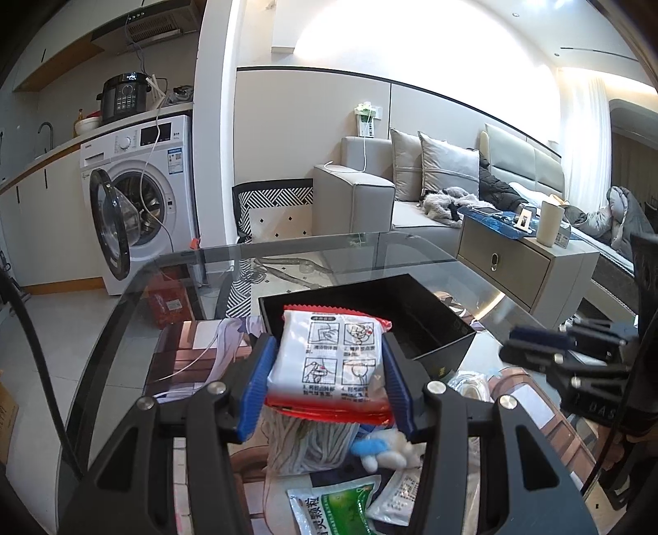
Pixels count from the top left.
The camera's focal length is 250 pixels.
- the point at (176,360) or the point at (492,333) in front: The point at (176,360).
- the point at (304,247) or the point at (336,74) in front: The point at (304,247).
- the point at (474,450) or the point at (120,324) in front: The point at (474,450).
